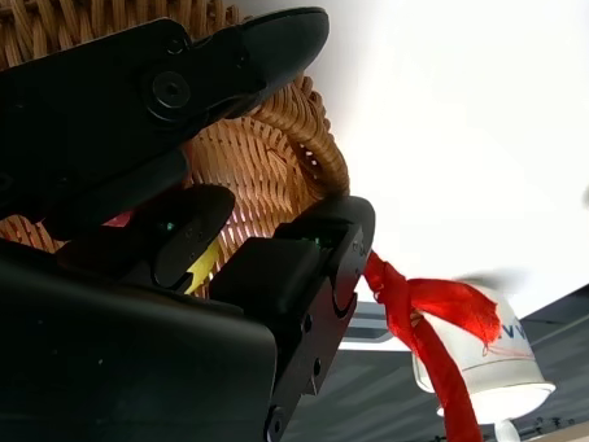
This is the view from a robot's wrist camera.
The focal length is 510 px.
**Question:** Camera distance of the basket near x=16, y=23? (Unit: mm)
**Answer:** 107 mm.

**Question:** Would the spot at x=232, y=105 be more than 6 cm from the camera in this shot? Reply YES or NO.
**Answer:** YES.

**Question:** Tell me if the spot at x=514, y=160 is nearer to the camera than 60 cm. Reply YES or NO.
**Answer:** YES.

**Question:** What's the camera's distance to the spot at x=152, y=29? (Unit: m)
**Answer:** 0.082 m.

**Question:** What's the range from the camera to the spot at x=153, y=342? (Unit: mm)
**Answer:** 68 mm.

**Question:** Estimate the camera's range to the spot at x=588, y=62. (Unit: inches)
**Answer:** 10.1 in.

